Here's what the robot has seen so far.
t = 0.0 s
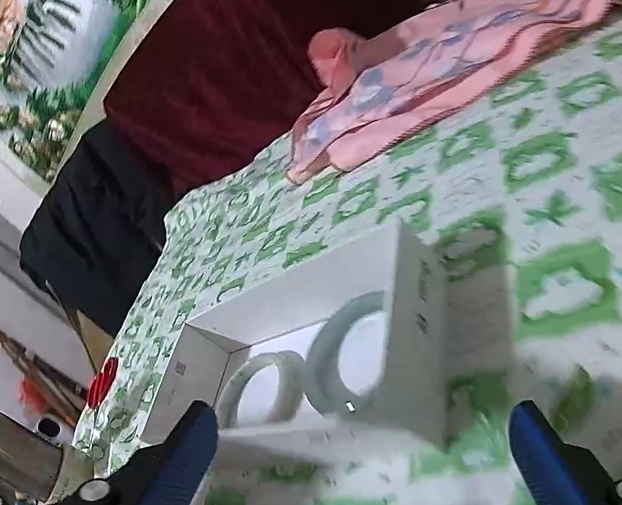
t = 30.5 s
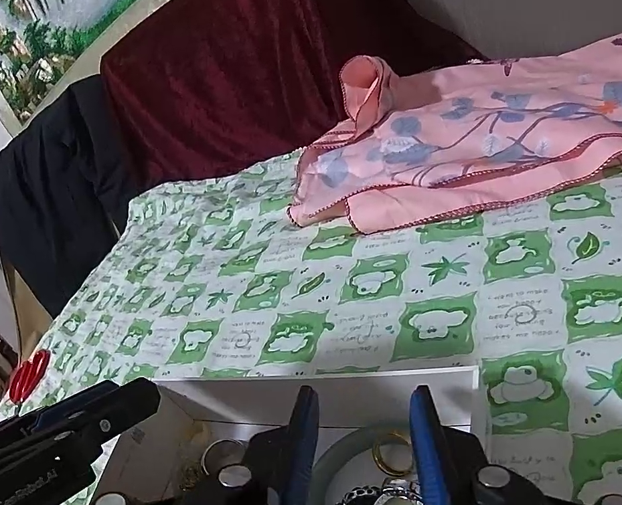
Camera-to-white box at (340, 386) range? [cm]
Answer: 16.6
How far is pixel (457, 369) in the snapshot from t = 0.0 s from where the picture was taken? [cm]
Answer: 15.8
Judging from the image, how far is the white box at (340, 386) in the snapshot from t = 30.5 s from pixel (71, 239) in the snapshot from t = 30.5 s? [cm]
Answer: 88.0
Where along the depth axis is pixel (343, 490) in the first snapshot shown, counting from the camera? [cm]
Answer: 15.7
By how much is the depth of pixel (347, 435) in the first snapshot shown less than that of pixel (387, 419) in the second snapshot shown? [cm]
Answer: 3.5
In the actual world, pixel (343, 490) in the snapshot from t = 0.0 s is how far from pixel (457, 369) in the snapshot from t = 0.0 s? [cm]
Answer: 7.3
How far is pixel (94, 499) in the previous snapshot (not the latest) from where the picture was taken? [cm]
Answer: 6.6
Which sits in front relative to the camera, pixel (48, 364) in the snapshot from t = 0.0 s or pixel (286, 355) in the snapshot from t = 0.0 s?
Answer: pixel (286, 355) in the snapshot from t = 0.0 s
